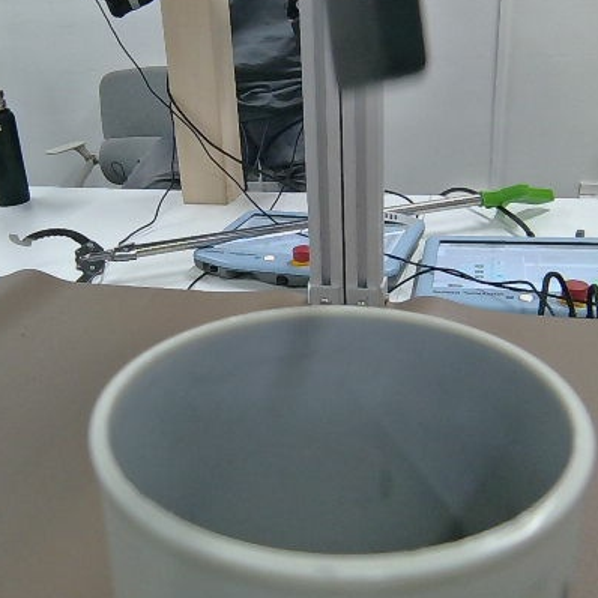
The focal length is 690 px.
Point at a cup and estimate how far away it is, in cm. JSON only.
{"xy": [463, 453], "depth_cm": 15.4}
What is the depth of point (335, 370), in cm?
16.0
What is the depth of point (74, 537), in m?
0.389
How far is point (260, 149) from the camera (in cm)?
162.7
